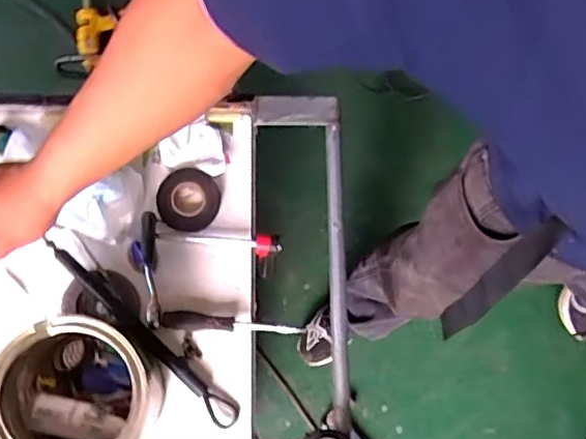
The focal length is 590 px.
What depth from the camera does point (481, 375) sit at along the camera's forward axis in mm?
1422

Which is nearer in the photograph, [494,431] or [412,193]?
[494,431]

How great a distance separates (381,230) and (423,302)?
64.4cm

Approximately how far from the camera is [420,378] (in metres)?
1.40

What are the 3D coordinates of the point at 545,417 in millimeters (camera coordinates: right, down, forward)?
(594, 478, 1418)

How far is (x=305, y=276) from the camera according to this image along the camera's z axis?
1.46 m

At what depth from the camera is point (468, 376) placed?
1.42 m

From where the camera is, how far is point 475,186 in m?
0.70

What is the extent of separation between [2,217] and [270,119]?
0.38m

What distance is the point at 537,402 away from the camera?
1.42 m

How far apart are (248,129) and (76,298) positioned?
0.32 m

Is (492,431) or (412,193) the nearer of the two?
(492,431)

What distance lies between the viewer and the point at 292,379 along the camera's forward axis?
4.564ft

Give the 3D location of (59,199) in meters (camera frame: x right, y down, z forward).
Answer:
(-0.229, -0.018, 0.569)

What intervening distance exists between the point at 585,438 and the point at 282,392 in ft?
2.39

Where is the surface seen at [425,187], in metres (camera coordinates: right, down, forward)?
(0.326, -0.066, 1.587)

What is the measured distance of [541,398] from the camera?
4.683 ft

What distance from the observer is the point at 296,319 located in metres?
1.44

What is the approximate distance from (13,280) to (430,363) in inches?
39.51

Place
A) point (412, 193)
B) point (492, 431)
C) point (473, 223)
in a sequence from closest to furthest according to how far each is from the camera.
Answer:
point (473, 223) < point (492, 431) < point (412, 193)

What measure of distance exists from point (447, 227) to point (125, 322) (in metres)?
0.41

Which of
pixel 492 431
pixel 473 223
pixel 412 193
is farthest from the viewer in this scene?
pixel 412 193
